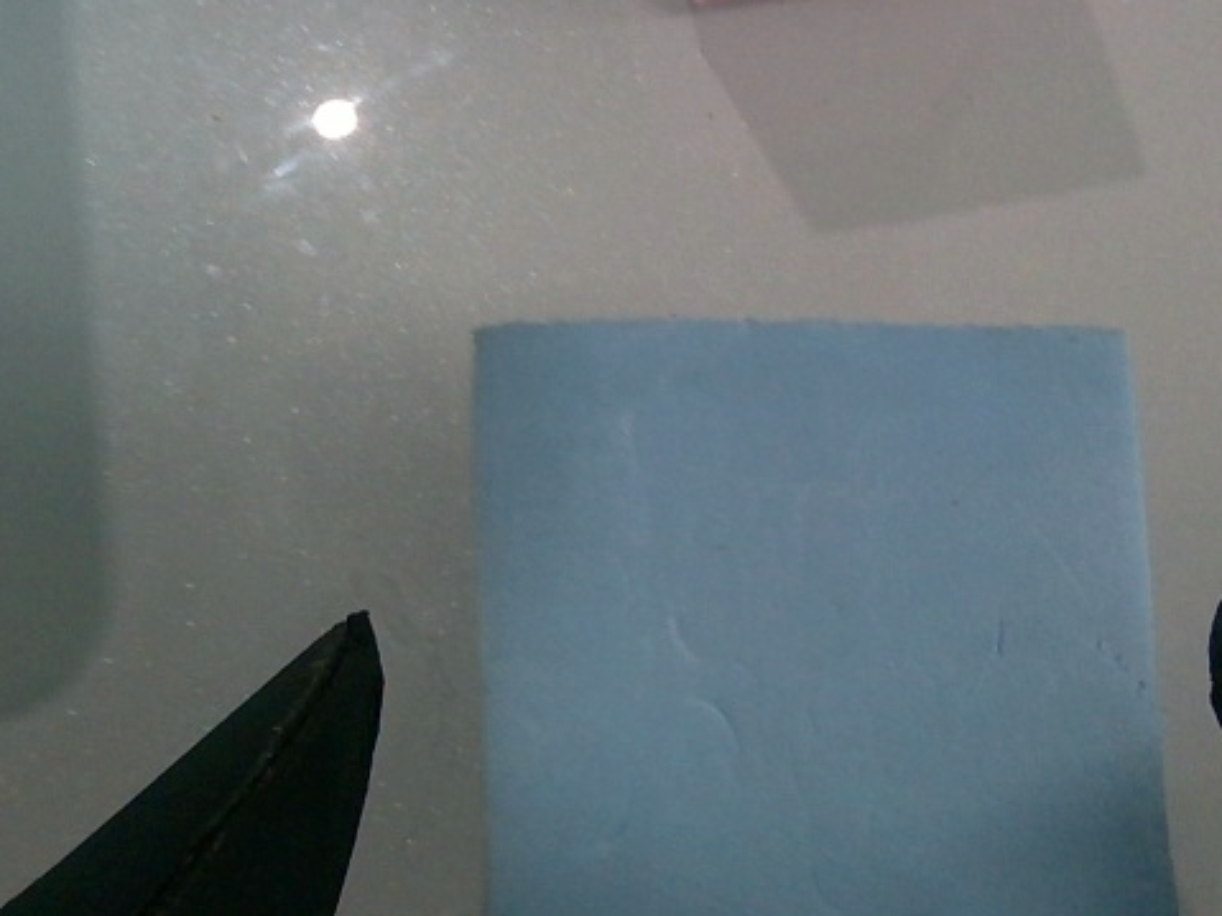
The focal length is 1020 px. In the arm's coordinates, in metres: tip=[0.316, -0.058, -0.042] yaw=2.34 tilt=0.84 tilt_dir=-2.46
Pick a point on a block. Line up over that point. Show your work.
Block: at (820, 718)
Where the gripper would land: (764, 604)
Error right in the picture ~ 0.000 m
Error up in the picture ~ -0.011 m
Picture right, in the arm's axes = (cos(yaw), sin(yaw)) = (cos(2.34), sin(2.34)) = (-0.696, 0.718)
Picture up, in the arm's axes = (-sin(yaw), cos(yaw)) = (-0.718, -0.696)
Move = error right * picture right + error up * picture up = 0.000 * (-0.696, 0.718) + (-0.011) * (-0.718, -0.696) = (0.008, 0.008) m
New position = tip + move = (0.316, -0.058) + (0.008, 0.008) = (0.324, -0.050) m
Distance to move = sqrt(0.008**2 + 0.008**2) = 0.011 m
Lined up to begin with (within 0.02 m)? 0.011 < 0.02, so yes
